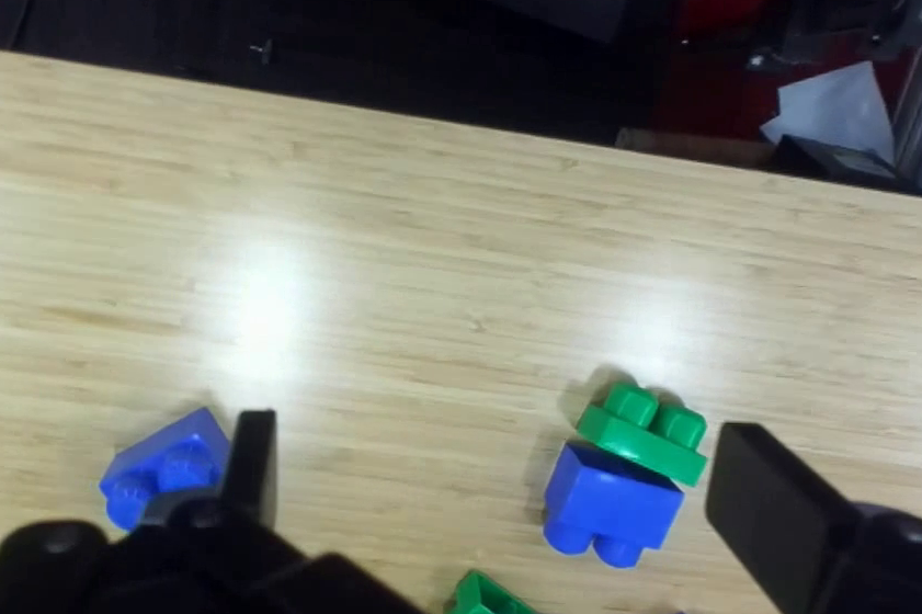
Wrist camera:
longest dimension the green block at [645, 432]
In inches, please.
around 2.3in
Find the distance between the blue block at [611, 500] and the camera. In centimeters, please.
That's 44.3cm.
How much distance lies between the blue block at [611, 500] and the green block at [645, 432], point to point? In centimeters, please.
approx 4.3cm
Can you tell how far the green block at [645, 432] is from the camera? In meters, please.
0.431m from the camera.
